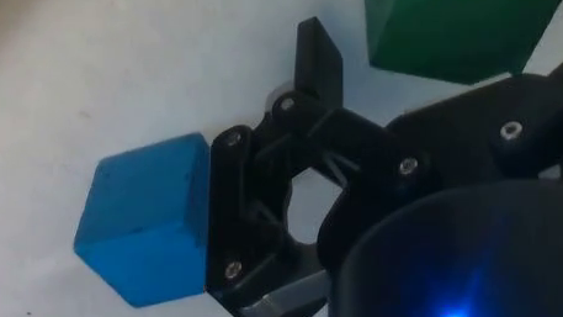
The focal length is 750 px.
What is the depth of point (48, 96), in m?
0.315
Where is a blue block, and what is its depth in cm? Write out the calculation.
Position in the image: (142, 227)
Endpoints: (137, 306), (144, 147)
Apparent size = sqrt((144 - 137)**2 + (306 - 147)**2) = 159 px
Real size ~ 6.9 cm
Depth = focal length * real size / apparent size = 750 * 6.9 / 159 = 32.5 cm
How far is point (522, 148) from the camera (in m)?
0.137
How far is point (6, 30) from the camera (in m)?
0.290
